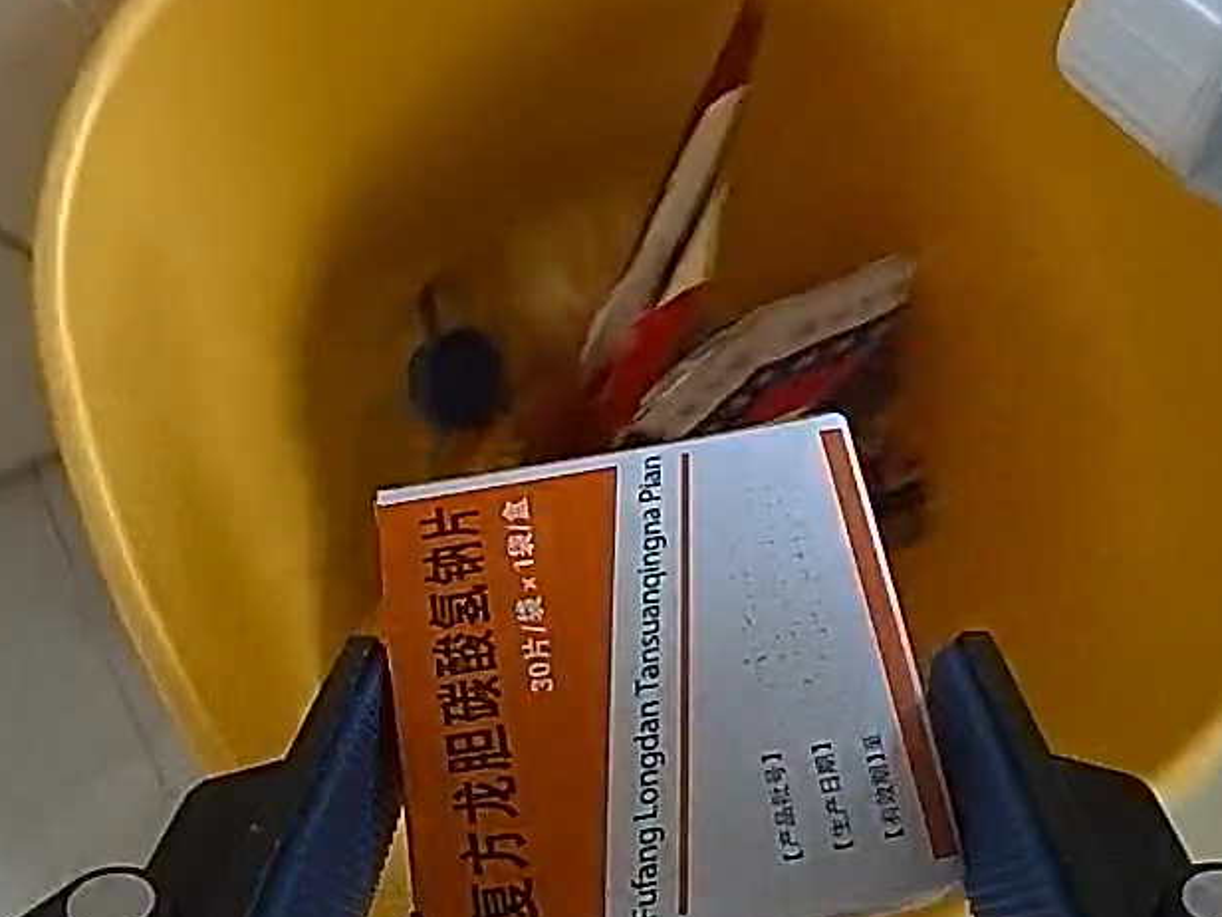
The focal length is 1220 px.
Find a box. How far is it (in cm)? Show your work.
Pixel: (651, 663)
Edge pixels: (400, 747), (910, 657)
Span in pixels = √((910 - 400)² + (747 - 657)²) = 518 px
Physical span ≈ 4.7 cm
Distance = focal length × physical span / span in pixels = 1220 × 4.7 / 518 = 11.1 cm
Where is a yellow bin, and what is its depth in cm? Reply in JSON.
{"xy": [431, 54], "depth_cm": 24.4}
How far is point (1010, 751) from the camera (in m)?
0.092
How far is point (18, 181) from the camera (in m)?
0.246
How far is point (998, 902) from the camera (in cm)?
8.8
